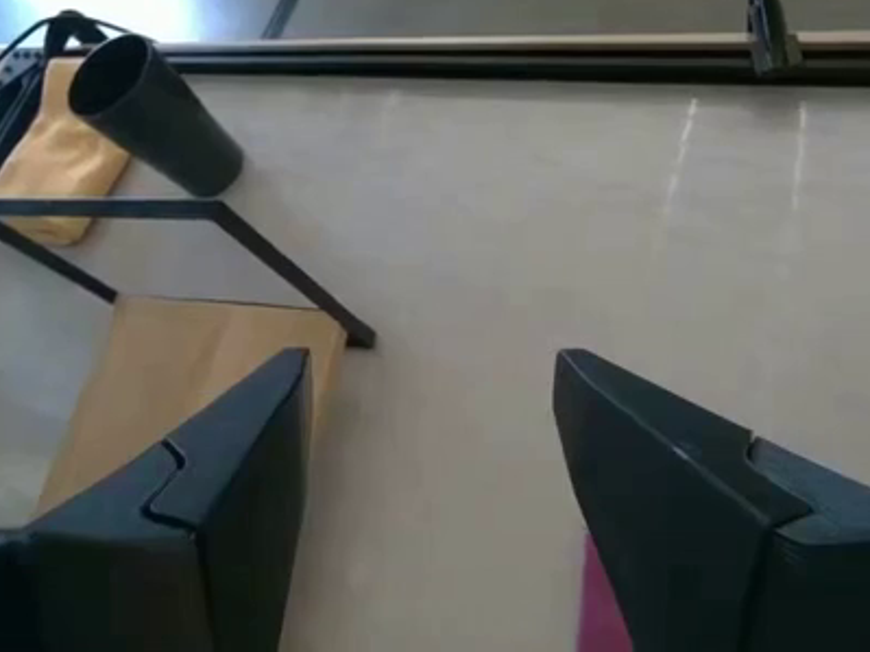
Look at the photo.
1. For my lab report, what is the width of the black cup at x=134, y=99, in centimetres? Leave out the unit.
6.7
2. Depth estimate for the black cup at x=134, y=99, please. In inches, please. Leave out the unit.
19.4
